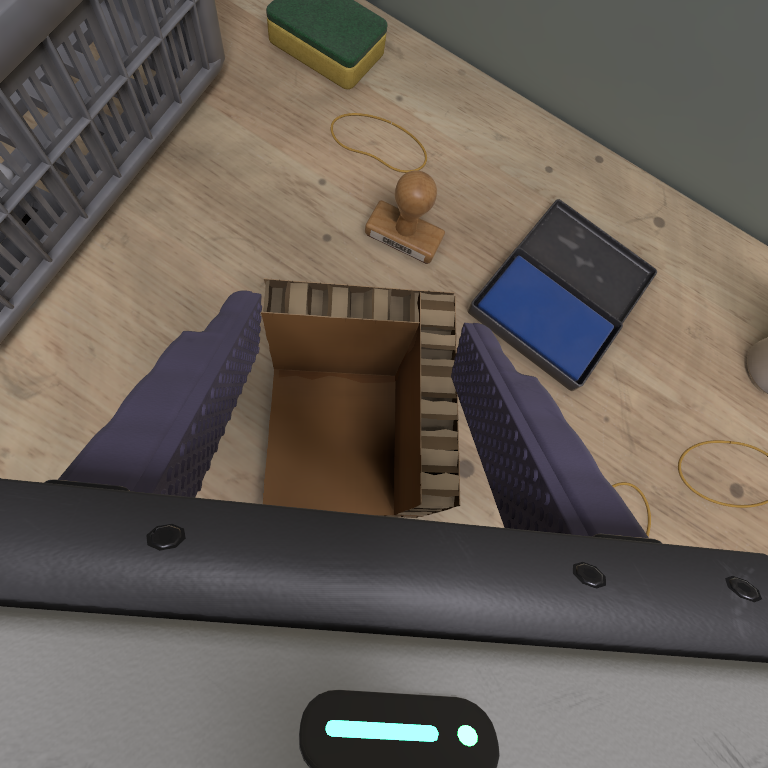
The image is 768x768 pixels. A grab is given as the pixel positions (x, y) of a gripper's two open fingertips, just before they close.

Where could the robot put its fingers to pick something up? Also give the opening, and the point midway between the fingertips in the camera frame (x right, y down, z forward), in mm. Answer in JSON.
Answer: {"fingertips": [[370, 182], [456, 227]], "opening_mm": 75, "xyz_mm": [23, -138, 411]}

